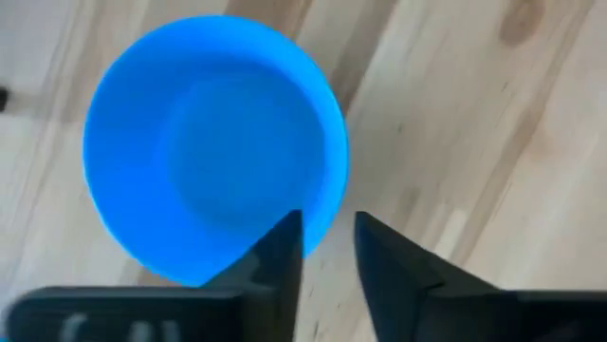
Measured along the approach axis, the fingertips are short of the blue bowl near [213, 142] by 3.1 inches.
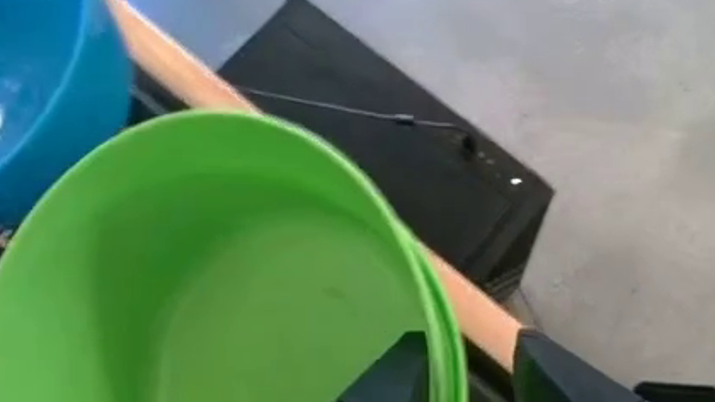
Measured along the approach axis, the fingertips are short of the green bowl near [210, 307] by 1.9 inches.
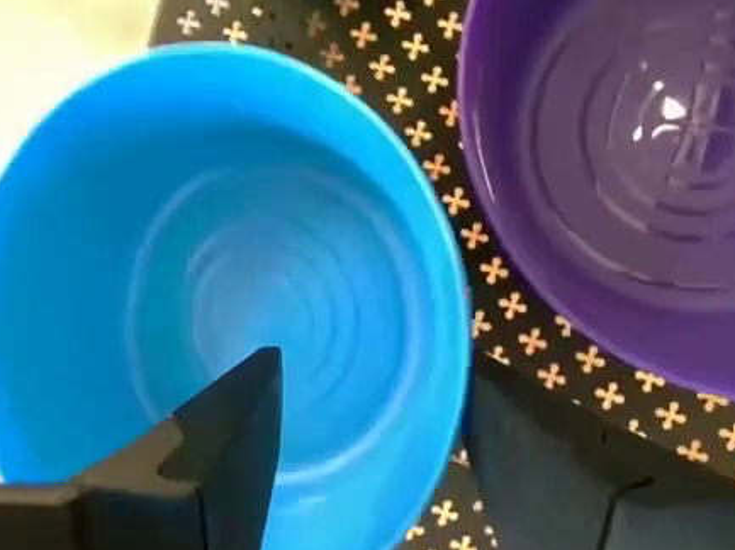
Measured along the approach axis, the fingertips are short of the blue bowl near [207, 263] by 1.7 inches.
